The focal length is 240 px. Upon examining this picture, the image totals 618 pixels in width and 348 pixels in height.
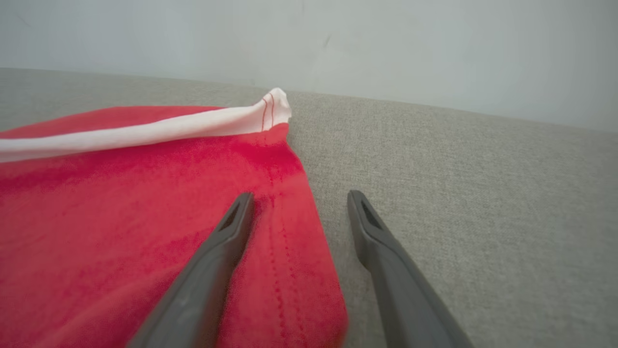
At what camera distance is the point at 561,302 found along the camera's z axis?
0.268 ft
